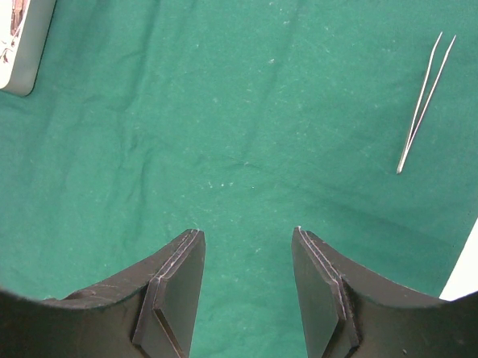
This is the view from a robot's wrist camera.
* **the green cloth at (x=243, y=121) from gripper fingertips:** 0.178 m.
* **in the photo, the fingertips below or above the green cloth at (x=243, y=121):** Below.
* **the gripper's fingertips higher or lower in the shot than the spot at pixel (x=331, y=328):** Higher.
